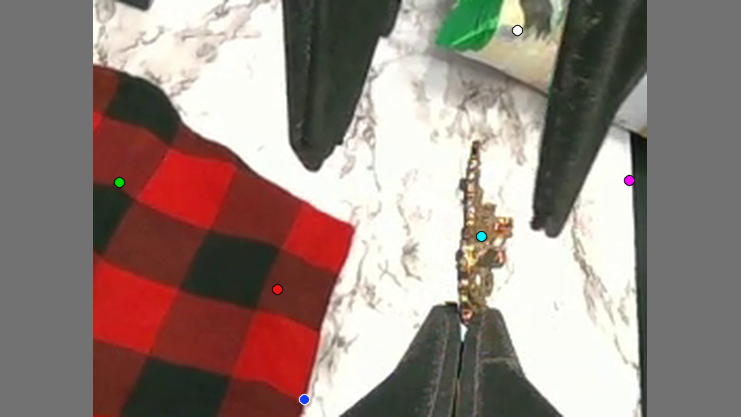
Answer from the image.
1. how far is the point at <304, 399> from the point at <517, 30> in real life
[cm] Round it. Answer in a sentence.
I get 27 centimeters.
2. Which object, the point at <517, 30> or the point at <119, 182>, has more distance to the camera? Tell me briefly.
The point at <517, 30>, by depth.
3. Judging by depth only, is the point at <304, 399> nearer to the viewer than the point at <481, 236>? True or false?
False.
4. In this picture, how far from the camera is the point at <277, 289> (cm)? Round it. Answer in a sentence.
Its depth is about 44 centimeters.
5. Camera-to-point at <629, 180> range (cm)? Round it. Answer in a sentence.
The camera is 59 centimeters from the point at <629, 180>.
